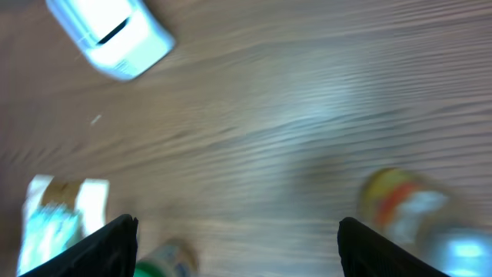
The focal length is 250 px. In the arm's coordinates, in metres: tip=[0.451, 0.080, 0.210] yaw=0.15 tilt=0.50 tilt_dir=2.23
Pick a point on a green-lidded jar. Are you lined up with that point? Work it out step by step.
Green-lidded jar: at (171, 261)
Spot straight below the gripper: (290, 168)
Error right in the image ≈ -0.134 m
Error up in the image ≈ -0.112 m
Image right, in the arm's axes = (cos(yaw), sin(yaw)) = (cos(0.15), sin(0.15)) = (0.989, 0.149)
Image up, in the arm's axes = (-sin(yaw), cos(yaw)) = (-0.149, 0.989)
Move = error right · image right + error up · image up = -0.134 · (0.989, 0.149) + (-0.112) · (-0.149, 0.989) = (-0.116, -0.131) m
Goal = tip + move = (0.451, 0.080) + (-0.116, -0.131) = (0.335, -0.051) m
Length of the move = √((-0.116)² + (-0.131)²) = 0.175 m
Lined up (within 0.02 m)? 0.175 ≥ 0.02, so no
